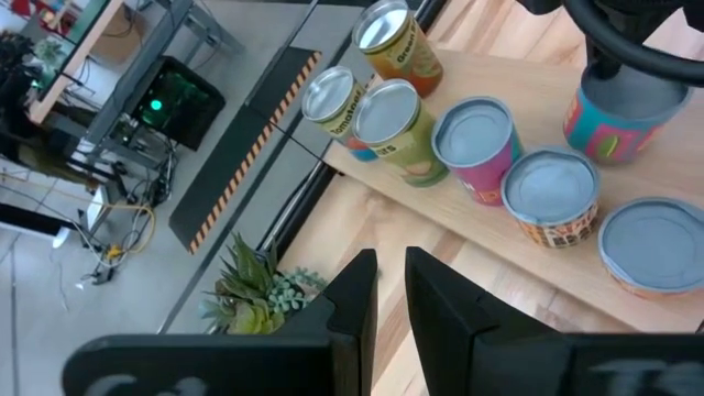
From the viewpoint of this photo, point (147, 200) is 2.82m away.
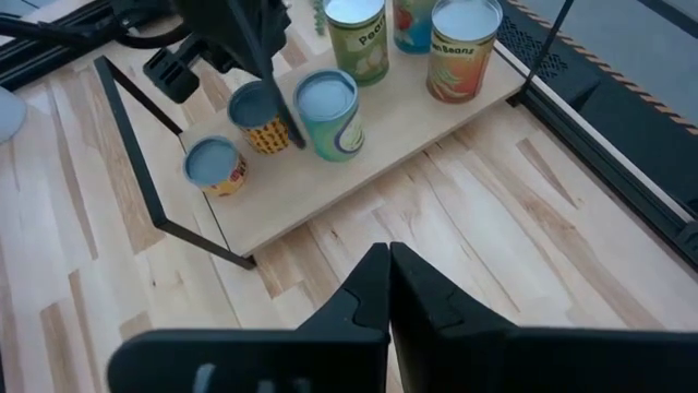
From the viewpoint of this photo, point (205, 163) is 0.41m away.
